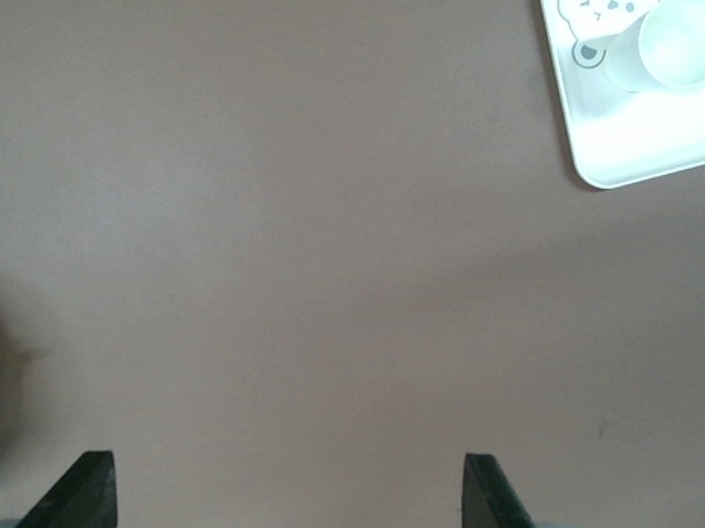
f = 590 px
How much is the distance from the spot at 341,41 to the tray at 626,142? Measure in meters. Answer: 0.293
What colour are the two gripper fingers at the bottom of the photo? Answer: Black or very dark grey
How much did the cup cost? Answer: Can't tell from the photo
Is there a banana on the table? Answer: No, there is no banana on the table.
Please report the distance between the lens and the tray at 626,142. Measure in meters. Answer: 0.584
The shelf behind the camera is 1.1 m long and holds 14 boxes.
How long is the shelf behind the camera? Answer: The shelf behind the camera is 1.1 m long.
